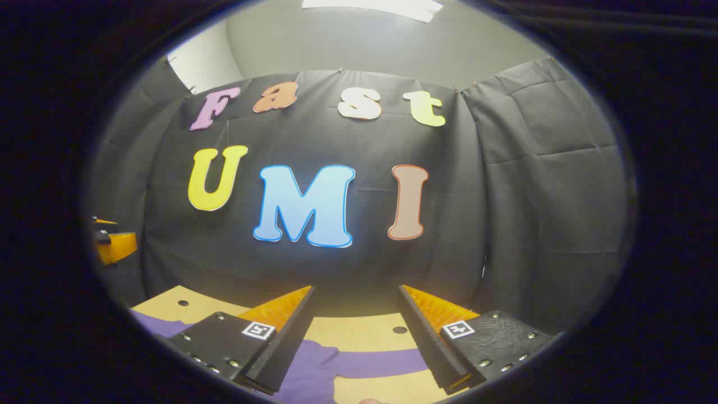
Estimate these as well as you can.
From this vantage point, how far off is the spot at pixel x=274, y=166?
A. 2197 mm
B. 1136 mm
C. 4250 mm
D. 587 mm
D.

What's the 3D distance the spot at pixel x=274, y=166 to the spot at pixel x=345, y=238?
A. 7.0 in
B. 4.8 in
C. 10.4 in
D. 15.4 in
D.

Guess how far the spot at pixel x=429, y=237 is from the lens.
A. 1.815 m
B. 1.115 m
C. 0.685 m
C.

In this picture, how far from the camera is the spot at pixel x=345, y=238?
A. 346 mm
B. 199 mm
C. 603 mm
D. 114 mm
C.

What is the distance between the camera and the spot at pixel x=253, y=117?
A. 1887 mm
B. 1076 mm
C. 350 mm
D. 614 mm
D.

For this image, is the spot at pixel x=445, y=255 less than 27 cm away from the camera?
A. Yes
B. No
B.

